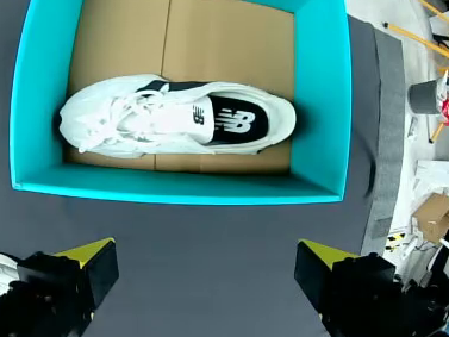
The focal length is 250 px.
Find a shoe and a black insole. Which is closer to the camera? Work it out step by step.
Shoe: at (130, 116), depth ≈ 26.6 cm
Black insole: at (241, 122), depth ≈ 31.8 cm
Depths: 26.6 < 31.8
Answer: shoe
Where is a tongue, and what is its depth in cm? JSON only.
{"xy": [174, 118], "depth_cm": 26.5}
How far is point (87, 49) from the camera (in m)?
0.32
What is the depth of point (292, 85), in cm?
37.7
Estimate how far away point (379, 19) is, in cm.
125.5
